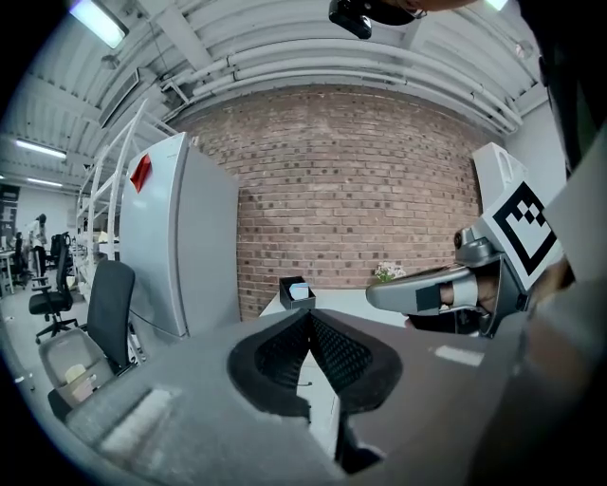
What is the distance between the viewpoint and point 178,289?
443 mm

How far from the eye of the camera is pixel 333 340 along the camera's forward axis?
73 millimetres

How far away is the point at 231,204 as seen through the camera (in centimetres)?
84.8

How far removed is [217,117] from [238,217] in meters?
1.096

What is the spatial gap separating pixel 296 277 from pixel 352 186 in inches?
27.32

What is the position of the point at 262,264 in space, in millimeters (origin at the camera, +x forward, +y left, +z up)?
(979, 306, -172)

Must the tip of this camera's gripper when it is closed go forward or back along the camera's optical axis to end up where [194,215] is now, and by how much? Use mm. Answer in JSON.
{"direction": "forward", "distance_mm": 432}

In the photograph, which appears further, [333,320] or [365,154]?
[365,154]

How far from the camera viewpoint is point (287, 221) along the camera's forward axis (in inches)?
37.72

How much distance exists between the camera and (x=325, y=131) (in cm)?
92.3

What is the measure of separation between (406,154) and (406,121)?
13.95 inches

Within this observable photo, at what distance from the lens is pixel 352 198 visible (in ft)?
3.010

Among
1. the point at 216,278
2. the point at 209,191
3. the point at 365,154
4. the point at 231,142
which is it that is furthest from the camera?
the point at 231,142

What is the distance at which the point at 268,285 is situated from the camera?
978 mm

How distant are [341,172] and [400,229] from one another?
569 millimetres

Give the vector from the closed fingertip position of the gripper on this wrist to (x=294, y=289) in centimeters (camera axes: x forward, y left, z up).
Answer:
(50.1, 5.7, -16.8)

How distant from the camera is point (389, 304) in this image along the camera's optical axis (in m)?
0.115

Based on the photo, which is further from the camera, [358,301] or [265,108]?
[265,108]

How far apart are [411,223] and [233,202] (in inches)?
48.34

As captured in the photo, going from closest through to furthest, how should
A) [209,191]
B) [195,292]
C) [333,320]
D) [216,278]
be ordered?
[333,320]
[195,292]
[209,191]
[216,278]

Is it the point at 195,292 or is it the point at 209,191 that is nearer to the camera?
the point at 195,292

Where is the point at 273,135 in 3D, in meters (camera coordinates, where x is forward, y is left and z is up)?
(0.958, 0.249, 0.816)

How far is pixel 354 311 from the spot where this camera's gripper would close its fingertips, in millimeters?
646

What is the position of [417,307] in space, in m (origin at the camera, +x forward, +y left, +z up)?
(0.095, -0.093, -0.056)

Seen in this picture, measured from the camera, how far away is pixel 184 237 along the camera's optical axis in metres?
0.486

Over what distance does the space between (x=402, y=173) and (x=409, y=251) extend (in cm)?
56.9

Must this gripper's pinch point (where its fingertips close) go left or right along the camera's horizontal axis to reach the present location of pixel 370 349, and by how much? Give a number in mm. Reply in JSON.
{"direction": "right", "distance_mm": 20}
